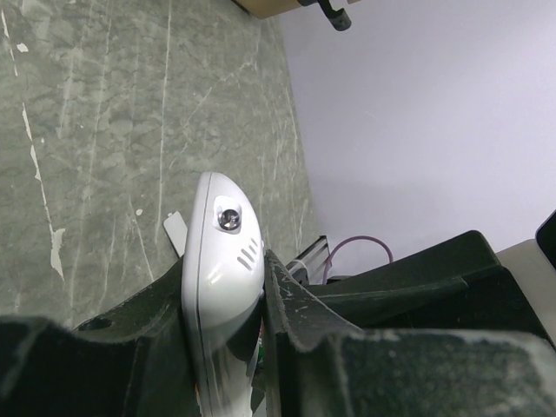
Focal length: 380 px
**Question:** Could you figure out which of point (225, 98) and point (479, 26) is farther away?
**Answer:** point (479, 26)

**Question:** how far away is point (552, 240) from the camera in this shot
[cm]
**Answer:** 18.3 centimeters

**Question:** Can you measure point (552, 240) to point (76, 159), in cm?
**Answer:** 28.7 centimeters

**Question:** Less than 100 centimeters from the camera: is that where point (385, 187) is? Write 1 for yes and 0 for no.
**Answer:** 1

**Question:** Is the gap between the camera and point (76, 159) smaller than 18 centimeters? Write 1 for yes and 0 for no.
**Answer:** 0

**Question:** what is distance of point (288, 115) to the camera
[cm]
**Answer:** 73.0 centimeters

